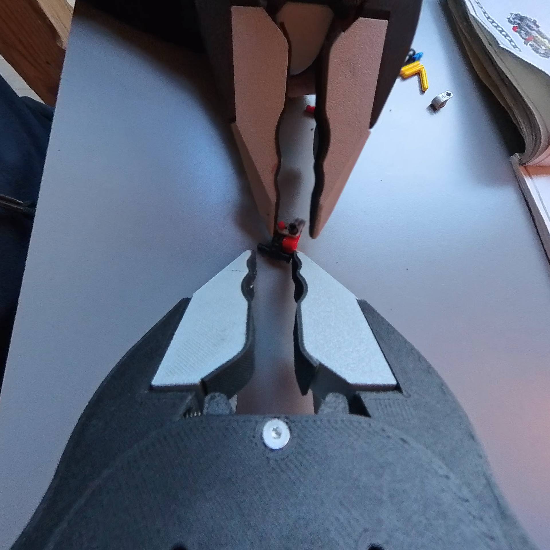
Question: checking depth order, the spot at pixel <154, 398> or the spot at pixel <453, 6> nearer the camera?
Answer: spot at pixel <154, 398>

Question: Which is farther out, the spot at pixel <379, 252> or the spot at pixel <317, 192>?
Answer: spot at pixel <379, 252>

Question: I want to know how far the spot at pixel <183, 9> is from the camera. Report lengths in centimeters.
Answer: 18.7

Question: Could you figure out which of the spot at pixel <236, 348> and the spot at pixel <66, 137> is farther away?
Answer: spot at pixel <66, 137>

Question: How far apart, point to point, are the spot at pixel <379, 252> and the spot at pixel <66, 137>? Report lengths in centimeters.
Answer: 24.1

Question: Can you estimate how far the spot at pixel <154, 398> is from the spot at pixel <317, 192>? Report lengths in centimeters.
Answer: 12.2

